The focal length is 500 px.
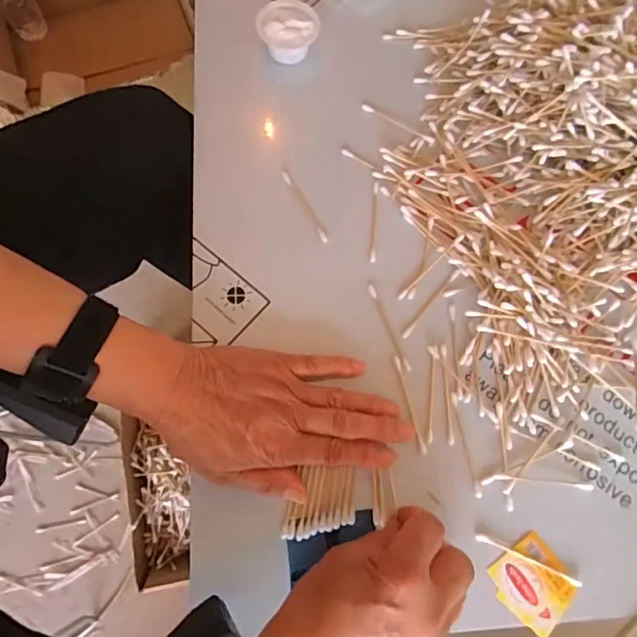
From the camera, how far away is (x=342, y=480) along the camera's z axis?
356 millimetres

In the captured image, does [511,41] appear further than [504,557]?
Yes

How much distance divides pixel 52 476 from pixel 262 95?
646 mm

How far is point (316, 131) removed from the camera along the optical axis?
0.429 metres

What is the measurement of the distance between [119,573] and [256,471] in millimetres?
560

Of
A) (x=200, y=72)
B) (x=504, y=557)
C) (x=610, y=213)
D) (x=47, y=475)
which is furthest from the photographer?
(x=47, y=475)

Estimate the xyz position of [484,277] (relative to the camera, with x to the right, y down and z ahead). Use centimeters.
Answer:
(12.8, -3.2, 38.4)

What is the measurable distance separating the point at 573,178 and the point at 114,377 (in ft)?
1.207

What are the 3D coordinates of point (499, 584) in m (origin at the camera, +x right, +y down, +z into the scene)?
(0.119, 0.174, 0.334)

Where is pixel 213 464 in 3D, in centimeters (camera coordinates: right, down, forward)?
(-6.7, 9.3, 32.4)

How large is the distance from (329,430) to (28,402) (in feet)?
0.631

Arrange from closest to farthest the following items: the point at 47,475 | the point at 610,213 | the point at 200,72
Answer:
1. the point at 610,213
2. the point at 200,72
3. the point at 47,475

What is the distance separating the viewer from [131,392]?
310 mm

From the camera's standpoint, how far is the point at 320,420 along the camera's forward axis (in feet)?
1.112

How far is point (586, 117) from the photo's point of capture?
38.1cm

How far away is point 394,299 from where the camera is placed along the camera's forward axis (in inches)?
15.24

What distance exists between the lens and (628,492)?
35.1 centimetres

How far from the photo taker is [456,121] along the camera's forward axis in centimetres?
42.5

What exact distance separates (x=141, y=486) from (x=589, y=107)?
0.694 m

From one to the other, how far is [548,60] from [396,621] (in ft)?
1.307

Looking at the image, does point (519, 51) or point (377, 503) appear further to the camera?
point (519, 51)

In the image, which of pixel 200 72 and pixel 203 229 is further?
pixel 200 72

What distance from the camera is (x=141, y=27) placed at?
1.117 m
